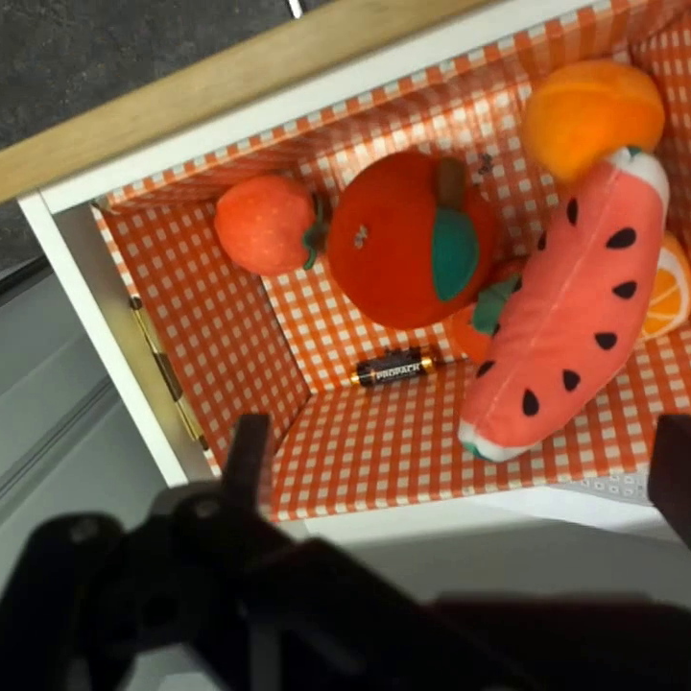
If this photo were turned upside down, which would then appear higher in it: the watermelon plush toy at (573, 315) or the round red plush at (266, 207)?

the watermelon plush toy

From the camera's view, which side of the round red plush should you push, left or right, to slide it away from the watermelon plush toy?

right

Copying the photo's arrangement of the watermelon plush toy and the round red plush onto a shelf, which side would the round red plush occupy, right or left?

left

